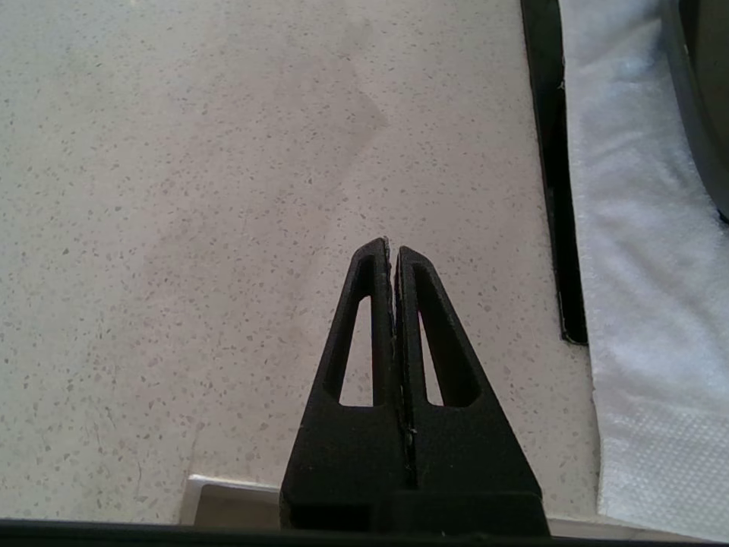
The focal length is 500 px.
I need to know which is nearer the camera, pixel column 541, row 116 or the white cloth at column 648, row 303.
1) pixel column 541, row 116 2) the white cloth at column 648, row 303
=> 2) the white cloth at column 648, row 303
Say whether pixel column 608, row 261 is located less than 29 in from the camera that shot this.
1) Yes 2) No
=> 1) Yes
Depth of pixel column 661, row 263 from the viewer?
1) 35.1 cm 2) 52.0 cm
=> 1) 35.1 cm
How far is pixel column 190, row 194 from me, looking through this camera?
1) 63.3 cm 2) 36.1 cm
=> 2) 36.1 cm
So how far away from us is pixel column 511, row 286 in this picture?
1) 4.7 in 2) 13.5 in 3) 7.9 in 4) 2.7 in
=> 2) 13.5 in
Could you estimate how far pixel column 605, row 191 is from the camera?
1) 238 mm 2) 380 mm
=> 2) 380 mm
